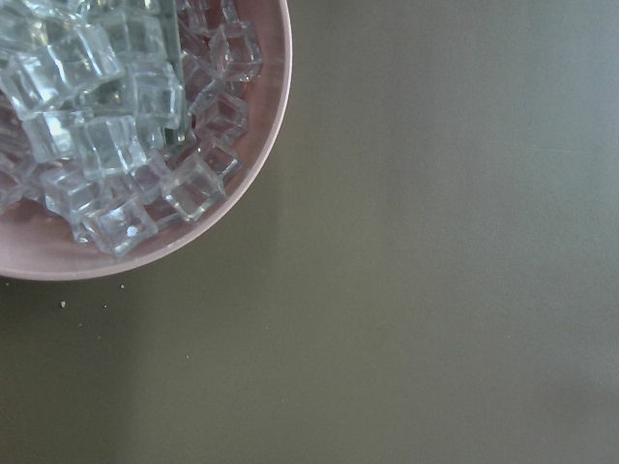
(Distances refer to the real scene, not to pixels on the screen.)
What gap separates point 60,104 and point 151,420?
8.19 inches

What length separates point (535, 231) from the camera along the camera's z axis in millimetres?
332

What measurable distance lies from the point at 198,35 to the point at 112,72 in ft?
0.22

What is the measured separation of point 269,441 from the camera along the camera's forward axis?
1.017ft

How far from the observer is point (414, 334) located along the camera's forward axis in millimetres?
322

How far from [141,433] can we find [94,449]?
0.03m

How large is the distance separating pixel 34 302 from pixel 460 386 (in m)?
0.30

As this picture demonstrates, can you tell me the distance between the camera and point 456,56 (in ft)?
1.04

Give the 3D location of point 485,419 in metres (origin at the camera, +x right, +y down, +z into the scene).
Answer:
(0.130, 0.140, 0.332)

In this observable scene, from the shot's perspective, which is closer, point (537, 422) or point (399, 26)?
point (399, 26)

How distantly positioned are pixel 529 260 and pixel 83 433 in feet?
1.09

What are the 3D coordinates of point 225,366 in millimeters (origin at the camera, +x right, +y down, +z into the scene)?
(-58, 93, 304)

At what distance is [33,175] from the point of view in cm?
22.7

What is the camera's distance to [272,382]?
1.013ft

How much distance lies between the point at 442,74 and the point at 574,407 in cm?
27.1

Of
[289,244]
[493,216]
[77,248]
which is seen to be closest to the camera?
[77,248]

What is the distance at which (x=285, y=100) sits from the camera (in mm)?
203

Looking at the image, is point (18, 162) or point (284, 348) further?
point (284, 348)

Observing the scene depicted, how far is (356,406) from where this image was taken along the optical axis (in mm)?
318

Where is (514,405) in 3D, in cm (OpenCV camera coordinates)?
(15.3, 13.2, 33.5)

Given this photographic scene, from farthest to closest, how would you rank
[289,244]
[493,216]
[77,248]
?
[493,216], [289,244], [77,248]

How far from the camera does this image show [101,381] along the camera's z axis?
0.29 metres
